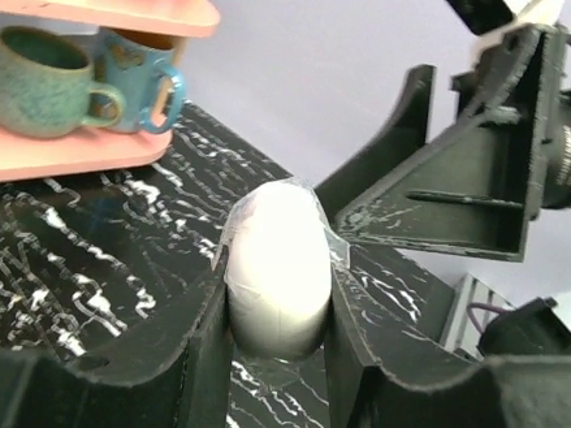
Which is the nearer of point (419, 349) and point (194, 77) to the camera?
point (419, 349)

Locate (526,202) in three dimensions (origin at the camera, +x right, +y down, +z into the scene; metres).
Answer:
(0.102, -0.005, 0.214)

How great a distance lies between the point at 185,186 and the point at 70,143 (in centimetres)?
14.7

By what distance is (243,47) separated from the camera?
0.834m

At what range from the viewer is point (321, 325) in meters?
0.107

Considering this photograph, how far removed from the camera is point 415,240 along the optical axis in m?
0.223

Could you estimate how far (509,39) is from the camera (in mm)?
222

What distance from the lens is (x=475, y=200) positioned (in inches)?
8.70

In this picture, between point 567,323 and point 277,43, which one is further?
point 277,43

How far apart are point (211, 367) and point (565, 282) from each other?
0.814 metres

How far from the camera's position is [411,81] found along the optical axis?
1.015 ft

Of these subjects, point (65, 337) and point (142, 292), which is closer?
point (65, 337)

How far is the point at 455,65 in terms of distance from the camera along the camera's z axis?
0.712 metres

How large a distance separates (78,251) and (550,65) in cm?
41.5

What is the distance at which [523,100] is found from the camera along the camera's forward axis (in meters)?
0.217

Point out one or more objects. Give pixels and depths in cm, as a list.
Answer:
- white charging case (278, 259): 11.0 cm

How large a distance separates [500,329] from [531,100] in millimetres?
312

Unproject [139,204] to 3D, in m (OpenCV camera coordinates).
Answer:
(-0.164, -0.010, 0.570)
